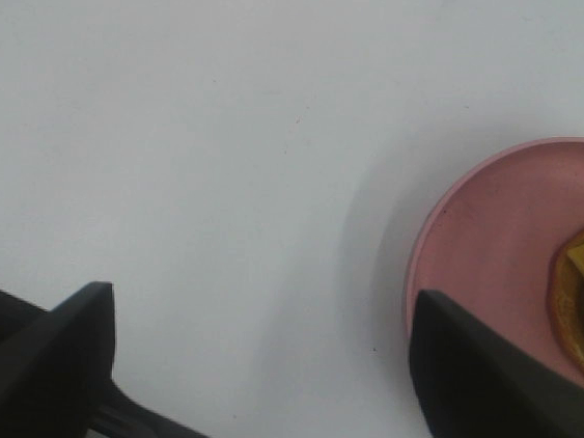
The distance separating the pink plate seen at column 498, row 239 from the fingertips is 24 cm.
